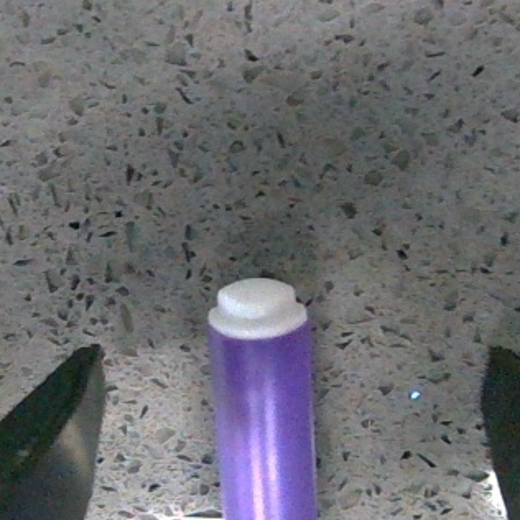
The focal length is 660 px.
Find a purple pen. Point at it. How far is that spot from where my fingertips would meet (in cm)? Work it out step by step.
Where the fingertips would meet: at (282, 373), depth ≈ 10.2 cm
Purple pen: at (262, 463), depth ≈ 9.7 cm
Ahead = object depth - fingertip depth = 9.7 - 10.2 = -0.5 cm
Right of the fingertips ≈ -0.3 cm
Down from the fingertips ≈ 1.3 cm
Total distance = √(ahead² + right² + down²) = √((-0.5)² + (-0.3)² + 1.3²) = 1.4 cm
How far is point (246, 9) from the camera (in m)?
0.098
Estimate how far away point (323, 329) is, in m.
0.105
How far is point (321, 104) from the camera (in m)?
0.099
